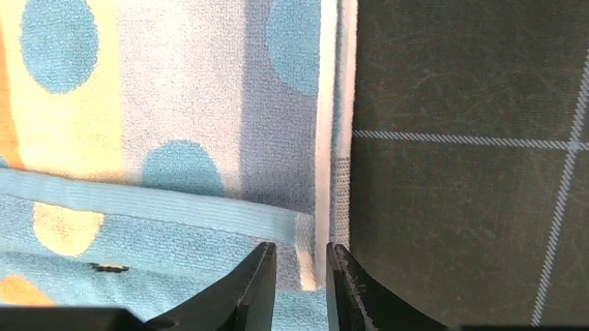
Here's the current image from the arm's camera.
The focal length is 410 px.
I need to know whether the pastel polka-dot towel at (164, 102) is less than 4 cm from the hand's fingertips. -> No.
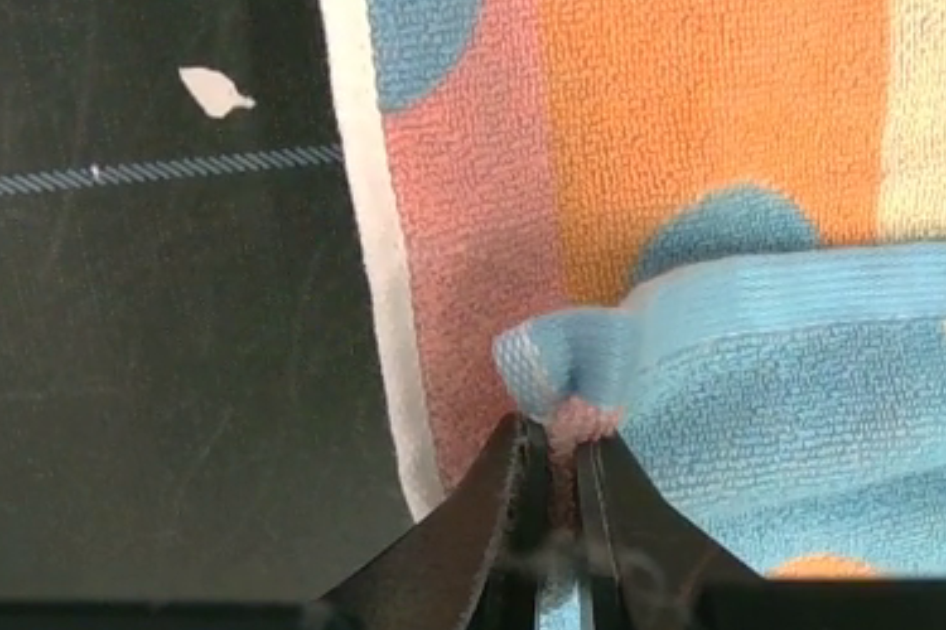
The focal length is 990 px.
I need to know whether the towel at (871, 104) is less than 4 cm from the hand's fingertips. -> No.
